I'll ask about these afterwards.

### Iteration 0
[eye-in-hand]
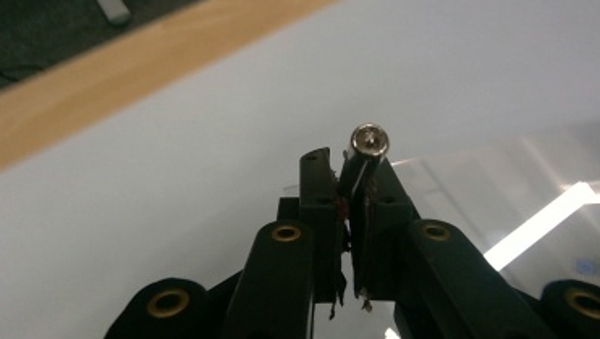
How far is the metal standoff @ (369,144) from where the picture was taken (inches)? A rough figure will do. 3
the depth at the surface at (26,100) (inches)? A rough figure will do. 10
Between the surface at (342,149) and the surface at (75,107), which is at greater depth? surface at (75,107)
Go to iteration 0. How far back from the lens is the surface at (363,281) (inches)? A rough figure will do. 3

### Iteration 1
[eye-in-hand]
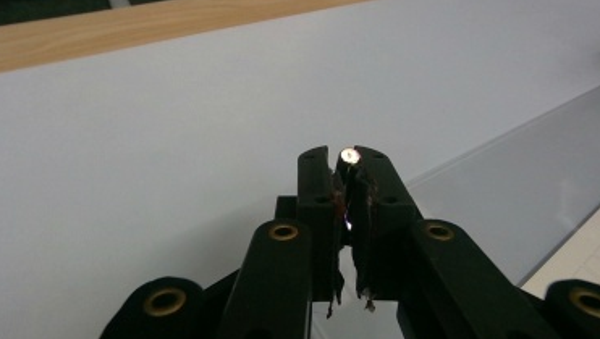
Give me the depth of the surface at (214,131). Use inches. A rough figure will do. 7
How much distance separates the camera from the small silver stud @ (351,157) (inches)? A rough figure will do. 4

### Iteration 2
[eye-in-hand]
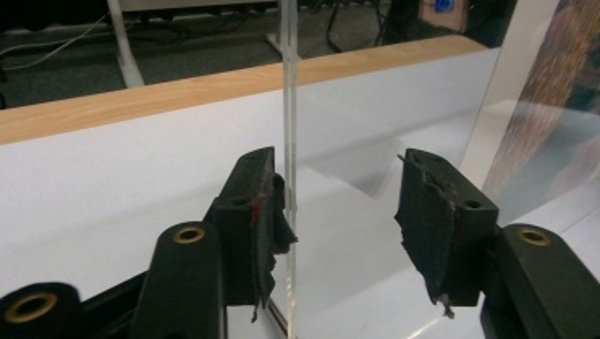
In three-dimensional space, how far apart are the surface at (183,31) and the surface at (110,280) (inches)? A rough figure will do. 79
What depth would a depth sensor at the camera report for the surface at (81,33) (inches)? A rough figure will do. 69
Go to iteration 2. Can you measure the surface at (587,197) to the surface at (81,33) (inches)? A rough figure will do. 82
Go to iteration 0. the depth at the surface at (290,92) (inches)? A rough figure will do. 9
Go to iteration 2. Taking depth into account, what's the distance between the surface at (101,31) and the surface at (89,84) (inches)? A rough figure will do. 19
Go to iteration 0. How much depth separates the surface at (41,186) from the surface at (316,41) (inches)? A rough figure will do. 2
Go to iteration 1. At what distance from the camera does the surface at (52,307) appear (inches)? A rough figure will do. 5
